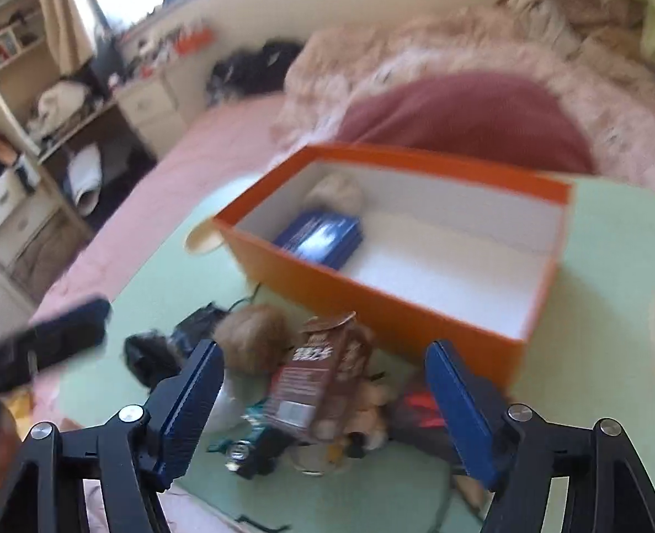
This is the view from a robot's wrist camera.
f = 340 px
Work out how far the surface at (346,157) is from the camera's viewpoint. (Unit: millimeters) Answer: about 294 millimeters
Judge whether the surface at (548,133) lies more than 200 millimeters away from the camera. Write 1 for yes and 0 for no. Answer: 1
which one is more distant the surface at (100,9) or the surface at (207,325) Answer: the surface at (100,9)
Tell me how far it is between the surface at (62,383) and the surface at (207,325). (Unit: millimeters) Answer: about 243 millimeters
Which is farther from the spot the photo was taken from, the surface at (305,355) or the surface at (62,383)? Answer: the surface at (62,383)
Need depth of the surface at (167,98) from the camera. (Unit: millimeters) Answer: about 1194 millimeters
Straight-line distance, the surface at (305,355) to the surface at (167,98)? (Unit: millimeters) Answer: about 1431 millimeters
